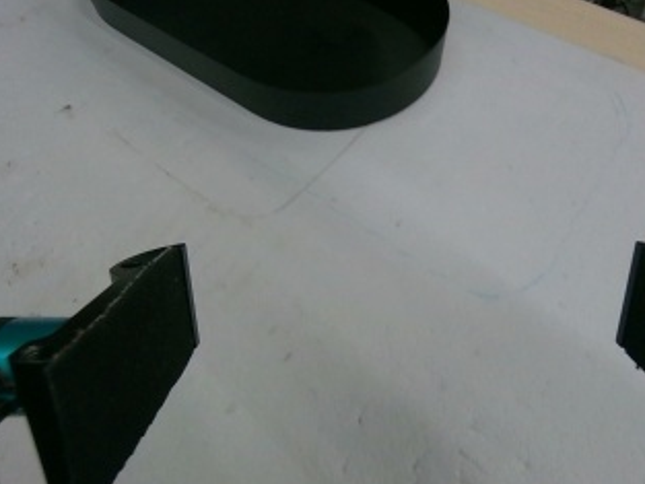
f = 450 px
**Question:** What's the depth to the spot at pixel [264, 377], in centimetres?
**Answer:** 20.2 centimeters

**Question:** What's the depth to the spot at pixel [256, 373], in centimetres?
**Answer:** 20.4 centimeters

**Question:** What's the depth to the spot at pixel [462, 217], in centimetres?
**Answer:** 23.5 centimeters

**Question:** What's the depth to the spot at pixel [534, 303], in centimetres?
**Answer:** 20.7 centimeters

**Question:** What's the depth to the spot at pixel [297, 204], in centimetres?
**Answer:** 24.7 centimeters

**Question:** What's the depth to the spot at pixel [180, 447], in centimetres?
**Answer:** 19.1 centimeters

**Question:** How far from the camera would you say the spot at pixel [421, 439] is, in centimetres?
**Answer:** 18.3 centimeters

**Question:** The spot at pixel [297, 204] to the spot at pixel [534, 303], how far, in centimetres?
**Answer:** 13.1 centimeters

